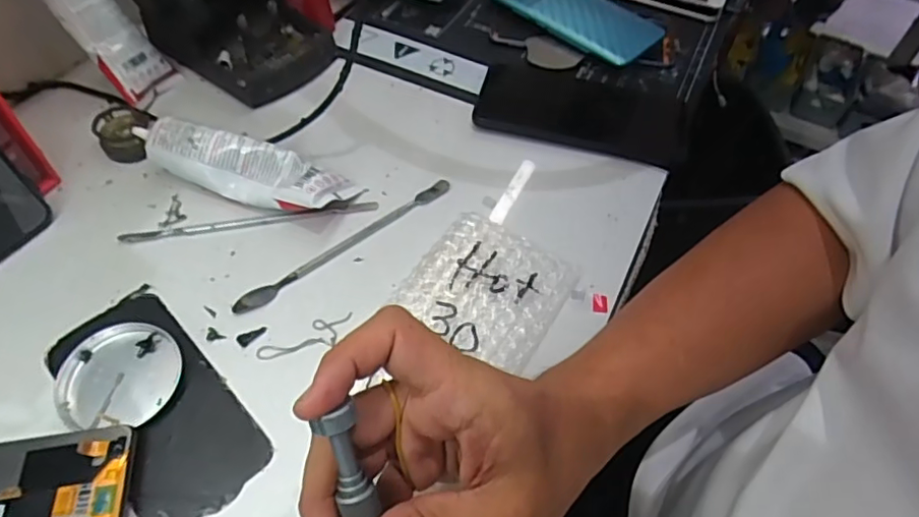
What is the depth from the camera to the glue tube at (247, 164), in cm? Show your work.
Edges: (135, 128), (351, 200)
Real size across the line of sight ≈ 16.1 cm
Size in the image = √((351 - 135)² + (200 - 128)²) = 228 px
Focal length ≈ 590 px
Depth = focal length × real size / size in the image = 590 × 16.1 / 228 = 41.7 cm
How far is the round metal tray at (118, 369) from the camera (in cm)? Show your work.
Edges: (55, 376), (182, 376)
Real size across the line of sight ≈ 7.2 cm
Size in the image = 182 - 55 = 127 px
Depth = focal length × real size / size in the image = 590 × 7.2 / 127 = 33.4 cm
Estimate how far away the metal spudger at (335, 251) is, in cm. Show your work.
Edges: (233, 312), (450, 185)
Real size across the line of sight ≈ 17.2 cm
Size in the image = √((450 - 233)² + (312 - 185)²) = 251 px
Depth = focal length × real size / size in the image = 590 × 17.2 / 251 = 40.4 cm
